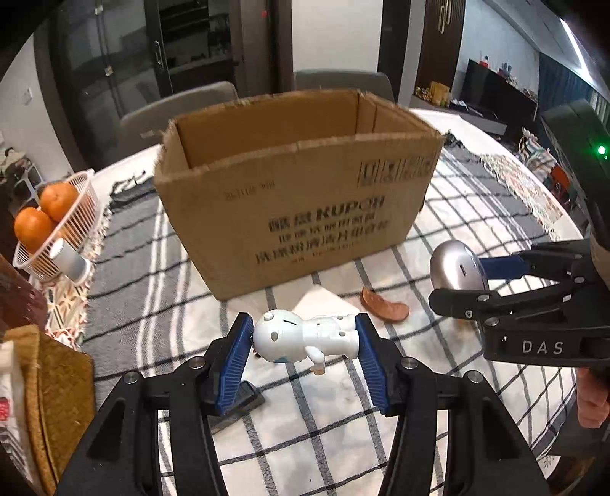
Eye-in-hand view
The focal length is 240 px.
Q1. whats closer to the camera the white figurine seen at (305, 338) or the open cardboard box seen at (301, 214)
A1. The white figurine.

Q2. I'd like the distance from the camera to the surface at (325, 403).
A2. 18.0 cm.

Q3. Tell me the distance from the viewpoint to the surface at (307, 311).
A3. 20.9 cm.

Q4. Please verify whether the lens is less than 30 cm from the surface at (162, 287).
A4. Yes.

